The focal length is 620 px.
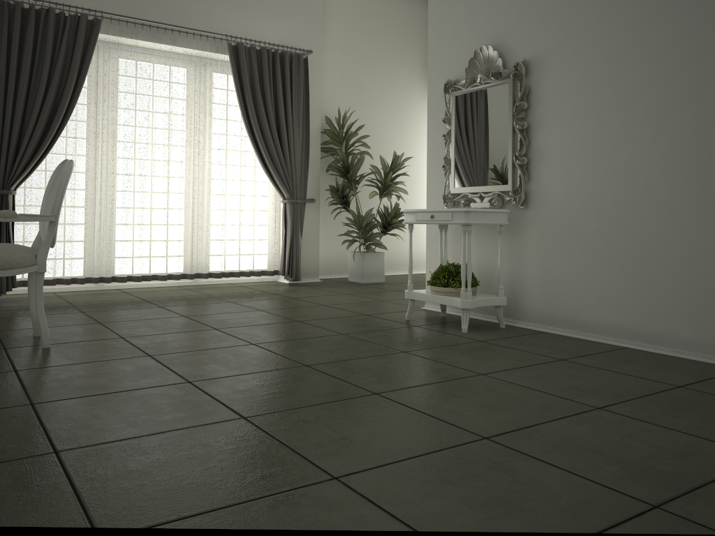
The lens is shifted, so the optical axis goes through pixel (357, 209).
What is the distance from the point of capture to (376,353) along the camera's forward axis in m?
3.33

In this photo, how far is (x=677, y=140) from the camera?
133 inches

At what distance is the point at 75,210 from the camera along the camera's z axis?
19.0 ft

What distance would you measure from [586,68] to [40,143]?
4.59 meters

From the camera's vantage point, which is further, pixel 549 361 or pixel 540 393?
pixel 549 361

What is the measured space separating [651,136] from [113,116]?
472cm

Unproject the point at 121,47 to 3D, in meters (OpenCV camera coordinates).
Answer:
(-2.32, -1.59, 6.04)

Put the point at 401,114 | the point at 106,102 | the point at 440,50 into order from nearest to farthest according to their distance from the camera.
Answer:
the point at 440,50 < the point at 106,102 < the point at 401,114

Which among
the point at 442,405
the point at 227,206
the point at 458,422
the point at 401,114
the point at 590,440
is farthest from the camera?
the point at 401,114

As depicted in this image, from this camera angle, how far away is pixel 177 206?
6.29 meters

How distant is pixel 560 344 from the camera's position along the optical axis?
11.9ft

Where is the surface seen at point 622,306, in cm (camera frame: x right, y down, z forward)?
(156, 57, 363)

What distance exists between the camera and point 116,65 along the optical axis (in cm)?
596

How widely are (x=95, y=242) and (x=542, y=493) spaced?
5208 millimetres

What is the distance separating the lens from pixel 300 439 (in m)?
2.01

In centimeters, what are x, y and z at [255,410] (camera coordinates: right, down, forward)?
(-38, 75, 230)

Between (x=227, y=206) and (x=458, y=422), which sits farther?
(x=227, y=206)

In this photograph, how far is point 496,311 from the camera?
165 inches

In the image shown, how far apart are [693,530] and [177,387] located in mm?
1935

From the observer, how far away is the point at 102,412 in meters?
2.27

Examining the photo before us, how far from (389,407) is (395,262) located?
5971 mm

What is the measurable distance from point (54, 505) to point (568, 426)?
1620mm
